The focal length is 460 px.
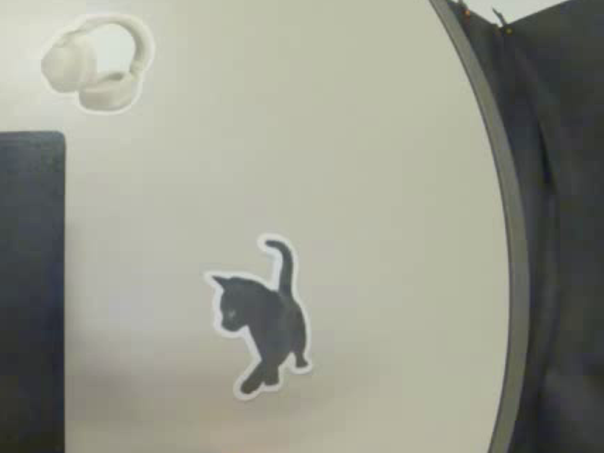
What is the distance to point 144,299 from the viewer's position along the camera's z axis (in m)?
0.132

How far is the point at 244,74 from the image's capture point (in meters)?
0.168

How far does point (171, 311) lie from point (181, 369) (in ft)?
0.071

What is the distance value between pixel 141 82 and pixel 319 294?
0.346 feet

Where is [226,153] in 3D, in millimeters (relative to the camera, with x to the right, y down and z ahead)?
(-25, -29, 156)

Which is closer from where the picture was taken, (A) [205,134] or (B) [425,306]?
(A) [205,134]

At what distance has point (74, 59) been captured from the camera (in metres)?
0.138

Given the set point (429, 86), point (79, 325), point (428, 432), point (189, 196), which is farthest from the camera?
point (429, 86)

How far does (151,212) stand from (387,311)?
10.0 centimetres

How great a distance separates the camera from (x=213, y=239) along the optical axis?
147 millimetres

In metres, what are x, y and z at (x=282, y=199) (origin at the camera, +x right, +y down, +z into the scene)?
(-0.007, -0.011, 0.162)

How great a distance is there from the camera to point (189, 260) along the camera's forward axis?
0.142m

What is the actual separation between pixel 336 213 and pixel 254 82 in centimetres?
6.4

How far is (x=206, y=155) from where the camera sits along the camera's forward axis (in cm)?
15.2

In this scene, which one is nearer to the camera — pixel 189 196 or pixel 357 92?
pixel 189 196

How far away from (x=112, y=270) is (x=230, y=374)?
0.056 m

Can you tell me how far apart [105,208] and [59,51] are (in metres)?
0.071

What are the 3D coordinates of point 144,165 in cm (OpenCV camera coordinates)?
(-5.1, -2.3, 14.1)

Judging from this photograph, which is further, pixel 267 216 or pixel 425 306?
pixel 425 306

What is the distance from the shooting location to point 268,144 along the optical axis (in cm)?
16.5

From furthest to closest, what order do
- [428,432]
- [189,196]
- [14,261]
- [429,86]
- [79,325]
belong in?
[429,86]
[428,432]
[189,196]
[79,325]
[14,261]

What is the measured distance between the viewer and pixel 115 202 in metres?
0.134

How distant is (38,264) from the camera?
9.2cm
